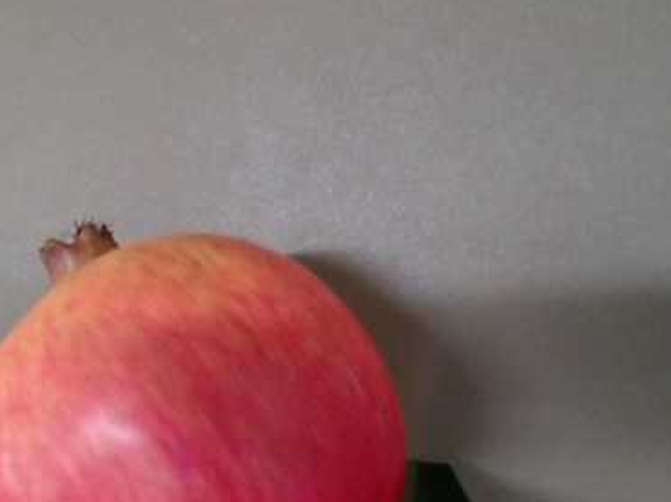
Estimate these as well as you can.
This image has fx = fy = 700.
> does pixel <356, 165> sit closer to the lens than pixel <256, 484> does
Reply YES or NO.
NO
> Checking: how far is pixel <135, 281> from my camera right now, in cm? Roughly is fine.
Depth: 11 centimeters.
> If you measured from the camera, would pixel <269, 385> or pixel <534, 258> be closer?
pixel <269, 385>
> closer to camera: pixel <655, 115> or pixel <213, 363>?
It looks like pixel <213, 363> is nearer.
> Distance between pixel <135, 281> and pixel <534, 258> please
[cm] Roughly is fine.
8 centimeters or so.
